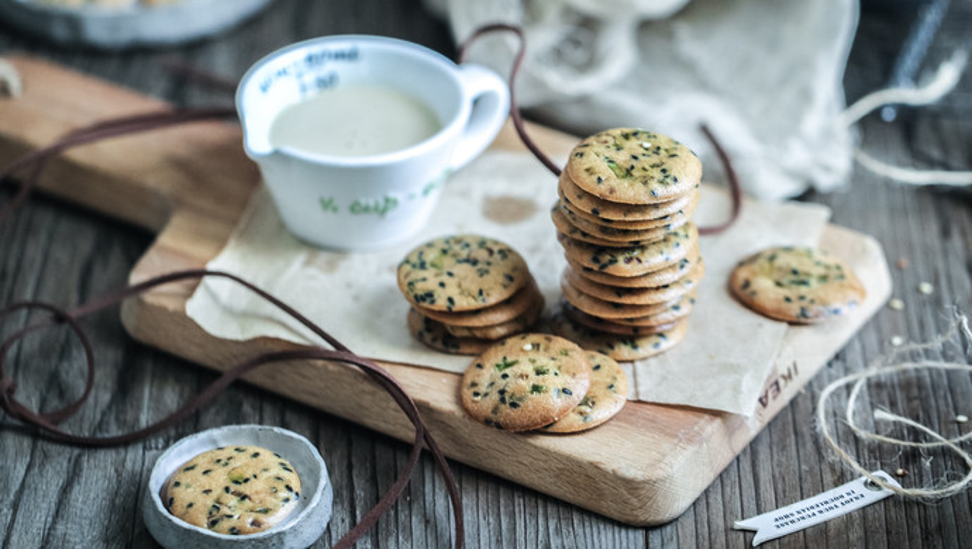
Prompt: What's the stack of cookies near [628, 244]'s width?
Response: approximately 0.052 meters

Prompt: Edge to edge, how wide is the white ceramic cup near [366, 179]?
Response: approximately 0.091 meters

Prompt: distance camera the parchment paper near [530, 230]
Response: approximately 0.706 meters

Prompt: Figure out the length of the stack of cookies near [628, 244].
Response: approximately 0.086 meters

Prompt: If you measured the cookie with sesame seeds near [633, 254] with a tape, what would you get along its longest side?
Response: approximately 0.049 meters

